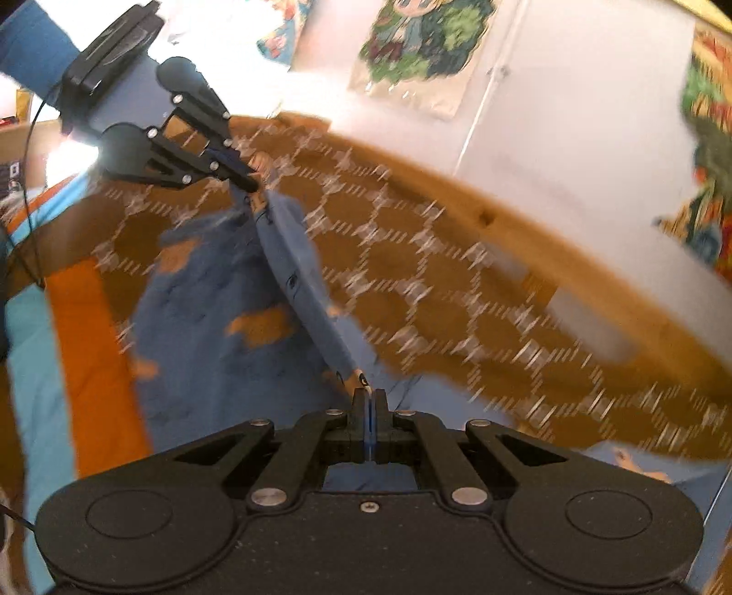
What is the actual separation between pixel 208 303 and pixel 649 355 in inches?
20.20

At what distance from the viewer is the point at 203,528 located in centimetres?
4.3

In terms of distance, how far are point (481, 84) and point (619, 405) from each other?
0.487 m

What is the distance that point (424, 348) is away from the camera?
35.2 centimetres

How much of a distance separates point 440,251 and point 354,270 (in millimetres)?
114

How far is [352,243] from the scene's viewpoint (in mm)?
410

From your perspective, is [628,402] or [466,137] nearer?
[628,402]

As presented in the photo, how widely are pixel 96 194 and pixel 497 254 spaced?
502 mm

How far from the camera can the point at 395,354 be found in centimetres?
34.2

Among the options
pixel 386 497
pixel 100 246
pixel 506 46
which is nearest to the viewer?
pixel 386 497

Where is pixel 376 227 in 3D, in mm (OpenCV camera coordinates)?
(6, -109, 428)

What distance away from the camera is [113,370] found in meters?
0.239

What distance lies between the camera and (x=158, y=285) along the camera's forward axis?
28.6 cm

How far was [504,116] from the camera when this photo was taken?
424 mm

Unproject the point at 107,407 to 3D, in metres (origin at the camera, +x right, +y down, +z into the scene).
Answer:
(-0.223, 0.080, 0.217)

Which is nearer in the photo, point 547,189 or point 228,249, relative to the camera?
point 228,249

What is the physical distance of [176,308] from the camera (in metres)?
0.284

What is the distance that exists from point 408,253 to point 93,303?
1.195 ft

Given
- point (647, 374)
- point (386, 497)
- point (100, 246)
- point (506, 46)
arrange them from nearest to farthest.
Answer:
point (386, 497), point (100, 246), point (647, 374), point (506, 46)

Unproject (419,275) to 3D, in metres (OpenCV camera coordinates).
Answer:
(0.057, -0.045, 0.403)

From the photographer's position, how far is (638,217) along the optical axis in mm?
349

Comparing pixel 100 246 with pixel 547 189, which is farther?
pixel 547 189

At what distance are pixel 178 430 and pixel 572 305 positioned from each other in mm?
455
